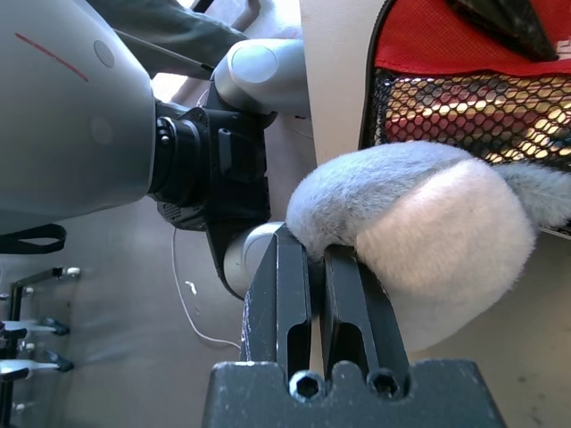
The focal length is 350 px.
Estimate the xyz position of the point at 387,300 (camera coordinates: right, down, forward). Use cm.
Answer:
(2.6, 2.1, 8.6)

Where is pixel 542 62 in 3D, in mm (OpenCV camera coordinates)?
(97, -56, 129)

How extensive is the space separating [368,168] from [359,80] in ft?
0.40

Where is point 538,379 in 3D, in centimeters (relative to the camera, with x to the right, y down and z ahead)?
(10.0, 6.4, 13.5)

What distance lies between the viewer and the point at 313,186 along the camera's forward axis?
10.5 centimetres

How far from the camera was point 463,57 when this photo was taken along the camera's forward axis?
0.484 ft

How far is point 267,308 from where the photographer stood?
0.08 metres

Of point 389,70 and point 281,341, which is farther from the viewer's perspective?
point 389,70

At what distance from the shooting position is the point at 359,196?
96 millimetres

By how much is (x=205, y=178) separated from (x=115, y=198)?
0.326 feet

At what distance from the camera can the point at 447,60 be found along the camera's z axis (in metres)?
0.15

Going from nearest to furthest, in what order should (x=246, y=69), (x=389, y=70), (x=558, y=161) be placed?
(x=558, y=161) → (x=389, y=70) → (x=246, y=69)

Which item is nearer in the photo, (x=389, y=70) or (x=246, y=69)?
(x=389, y=70)

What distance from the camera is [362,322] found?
7.8cm

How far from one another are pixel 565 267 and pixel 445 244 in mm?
85

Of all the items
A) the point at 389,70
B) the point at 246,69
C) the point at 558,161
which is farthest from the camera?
the point at 246,69

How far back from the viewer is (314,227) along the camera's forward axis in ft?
0.33

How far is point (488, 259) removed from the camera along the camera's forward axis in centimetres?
8.8

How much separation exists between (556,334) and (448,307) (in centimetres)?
7.7

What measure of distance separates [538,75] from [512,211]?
2.87 inches

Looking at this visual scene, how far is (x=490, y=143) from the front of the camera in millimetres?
134

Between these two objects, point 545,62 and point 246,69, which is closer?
point 545,62
